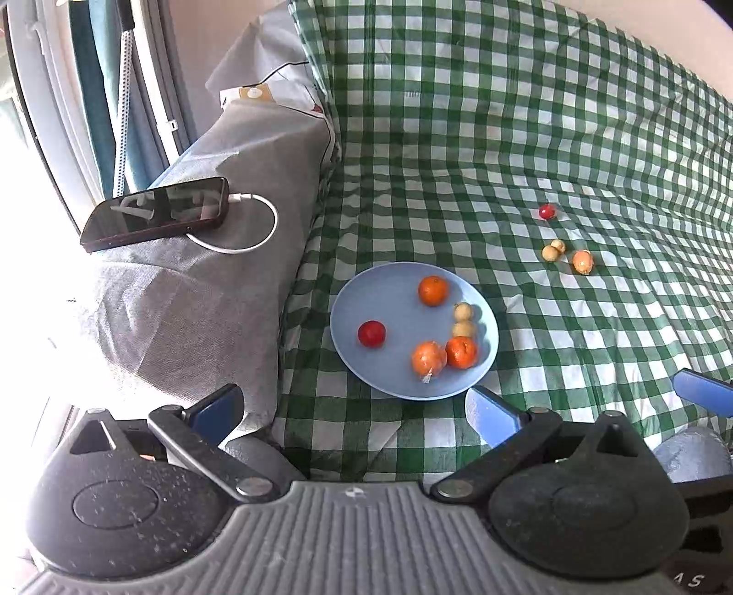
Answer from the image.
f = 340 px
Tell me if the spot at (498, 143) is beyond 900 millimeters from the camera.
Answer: no
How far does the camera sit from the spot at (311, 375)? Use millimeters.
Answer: 358
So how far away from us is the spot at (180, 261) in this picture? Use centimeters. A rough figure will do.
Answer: 26
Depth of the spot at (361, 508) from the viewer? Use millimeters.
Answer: 55
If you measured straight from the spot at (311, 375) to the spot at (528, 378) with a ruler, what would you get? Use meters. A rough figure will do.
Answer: 0.25
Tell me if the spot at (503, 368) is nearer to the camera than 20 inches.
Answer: yes
